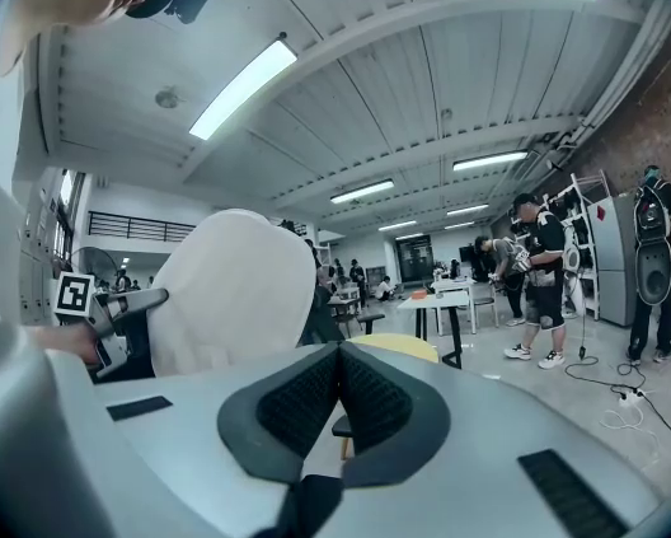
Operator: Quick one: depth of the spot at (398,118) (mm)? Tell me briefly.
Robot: The spot at (398,118) sits 1821 mm from the camera.
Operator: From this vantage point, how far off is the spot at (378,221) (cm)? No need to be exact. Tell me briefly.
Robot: Measured from the camera, the spot at (378,221) is 511 cm away.
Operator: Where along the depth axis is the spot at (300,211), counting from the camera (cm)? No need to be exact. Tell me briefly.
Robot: Relative to the camera, the spot at (300,211) sits at a depth of 460 cm.
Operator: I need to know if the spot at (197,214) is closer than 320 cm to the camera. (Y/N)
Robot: N
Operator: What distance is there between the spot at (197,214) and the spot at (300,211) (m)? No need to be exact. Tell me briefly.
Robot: The real-world distance between the spot at (197,214) and the spot at (300,211) is approximately 4.44 m.
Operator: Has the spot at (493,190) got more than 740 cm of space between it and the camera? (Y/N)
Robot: N
